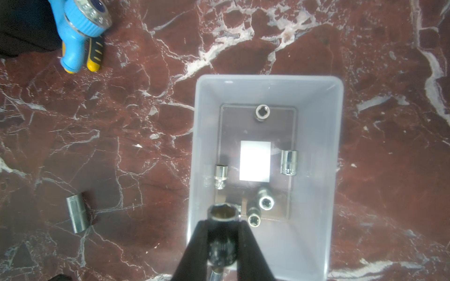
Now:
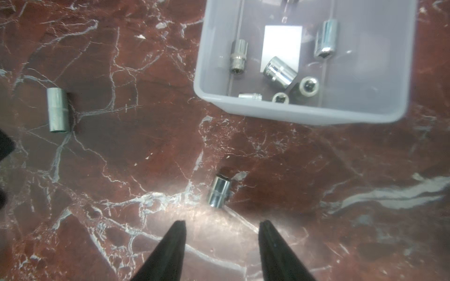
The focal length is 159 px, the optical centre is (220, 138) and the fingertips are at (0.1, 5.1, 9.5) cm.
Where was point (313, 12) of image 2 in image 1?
[279, 128]
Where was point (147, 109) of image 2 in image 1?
[150, 208]
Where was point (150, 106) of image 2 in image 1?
[153, 205]
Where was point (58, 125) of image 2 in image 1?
[80, 228]
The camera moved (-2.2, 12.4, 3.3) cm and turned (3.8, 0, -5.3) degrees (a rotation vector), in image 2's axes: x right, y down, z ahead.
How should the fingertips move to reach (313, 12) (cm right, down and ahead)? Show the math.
Same point in image 1: (279, 128)
Lens distortion: small
Without the rotation = (279, 128) rotated by (-3.8, 0, 5.3) degrees = (279, 144)
Disparity in y = 144 - 12 = 132 px
Pixels from centre = 144 - 138 = 6 px
Depth = (focal length × move down - pixels from centre × move ahead) / disparity = (159 × 12.4 - 6 × 3.3) / 132 = (1971.6 - 19.8) / 132 = 1951.8 / 132 = 14.8 cm
Right of the camera ≈ 8.7 cm
Down from the camera ≈ -11.1 cm
From the fingertips = (right, down, depth) - fingertips = (8.7, -11.1, 14.8) - (0.1, 5.1, 9.5) = (8.6, -16.2, 5.3) cm
Between the fingers? no
